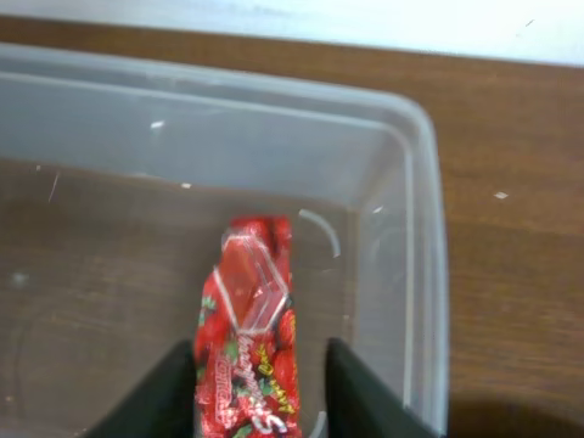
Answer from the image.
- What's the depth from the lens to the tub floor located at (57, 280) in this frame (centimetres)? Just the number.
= 23.9
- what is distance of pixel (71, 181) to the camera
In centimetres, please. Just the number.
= 26.6
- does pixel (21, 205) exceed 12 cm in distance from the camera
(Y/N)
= Y
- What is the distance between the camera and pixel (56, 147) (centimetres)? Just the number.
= 26.0
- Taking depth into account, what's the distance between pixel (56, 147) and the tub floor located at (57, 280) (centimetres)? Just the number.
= 9.1
